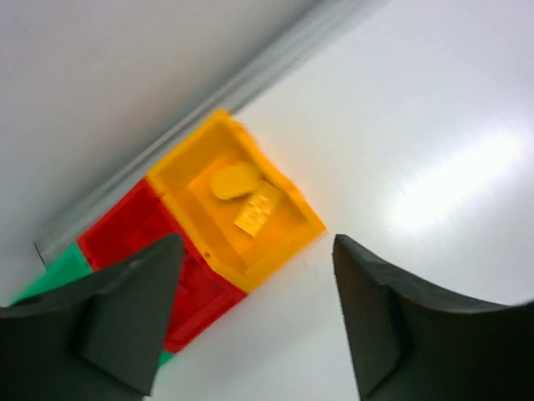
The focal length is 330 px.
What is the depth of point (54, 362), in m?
0.065
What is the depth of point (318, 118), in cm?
41.2
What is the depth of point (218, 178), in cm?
40.0
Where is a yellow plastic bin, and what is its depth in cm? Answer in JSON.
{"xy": [245, 234], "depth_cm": 41.4}
